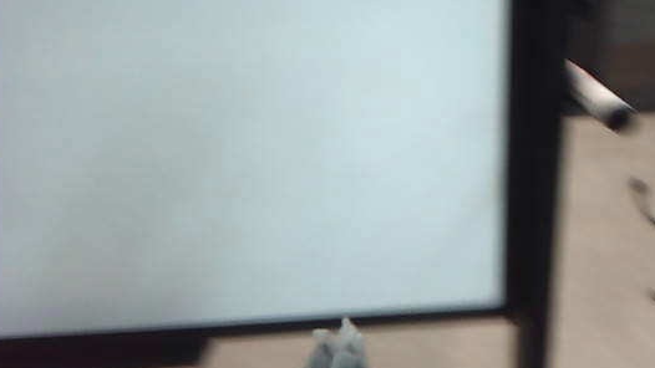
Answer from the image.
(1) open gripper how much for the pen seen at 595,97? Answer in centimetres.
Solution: roughly 1.6 centimetres
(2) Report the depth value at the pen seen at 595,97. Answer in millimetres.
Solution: roughly 304 millimetres
